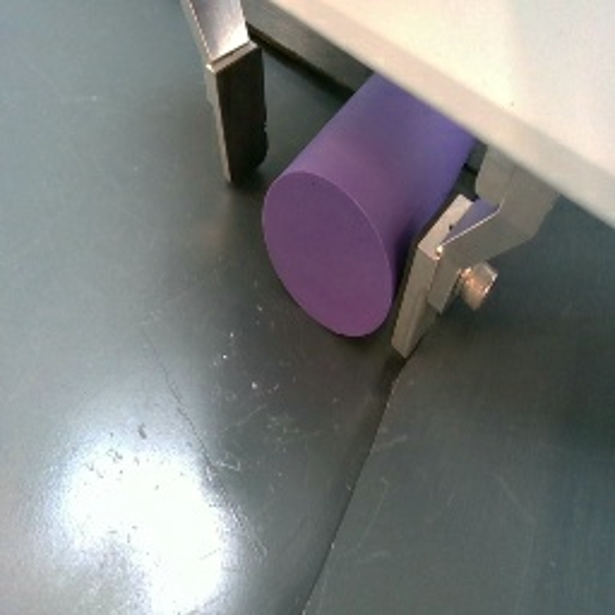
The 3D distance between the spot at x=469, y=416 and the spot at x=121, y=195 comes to 14.6 centimetres.
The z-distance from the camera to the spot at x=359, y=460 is 12.4 centimetres.
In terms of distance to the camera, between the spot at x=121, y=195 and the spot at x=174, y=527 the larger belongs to the spot at x=121, y=195.
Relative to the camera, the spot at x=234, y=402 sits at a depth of 12.6 centimetres.
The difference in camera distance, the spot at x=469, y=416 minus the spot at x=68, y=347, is -2.4 centimetres.
